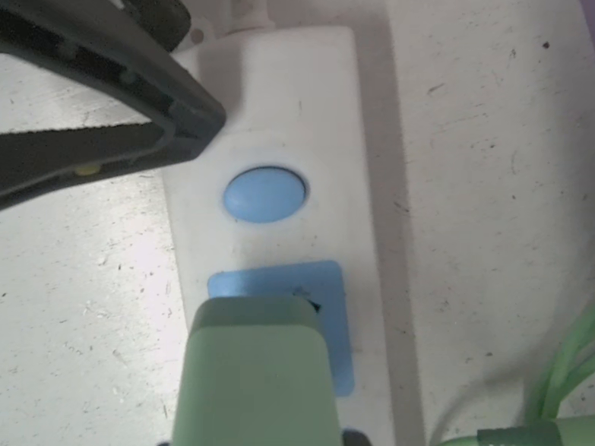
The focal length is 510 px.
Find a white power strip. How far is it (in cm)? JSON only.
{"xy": [292, 86], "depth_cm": 11.6}
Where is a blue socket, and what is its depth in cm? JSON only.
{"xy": [330, 287], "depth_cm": 12.1}
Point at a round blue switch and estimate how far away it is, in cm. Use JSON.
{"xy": [265, 196], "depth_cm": 11.9}
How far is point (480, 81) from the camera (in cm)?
14.0
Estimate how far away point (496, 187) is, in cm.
14.3
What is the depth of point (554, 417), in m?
0.140
